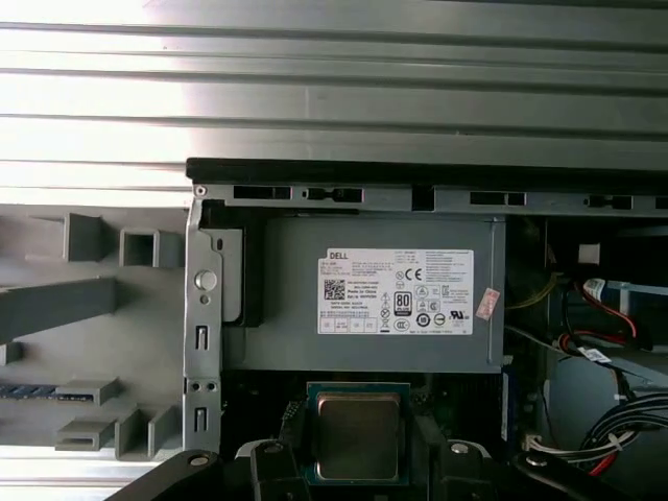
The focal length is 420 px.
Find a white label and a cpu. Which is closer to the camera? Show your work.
White label: pixel (376, 293), depth ≈ 20.6 cm
Cpu: pixel (357, 432), depth ≈ 14.7 cm
Compare the depths: 14.7 < 20.6
Answer: cpu
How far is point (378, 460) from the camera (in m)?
0.146
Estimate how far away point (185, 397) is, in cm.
18.9
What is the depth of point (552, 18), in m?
0.364
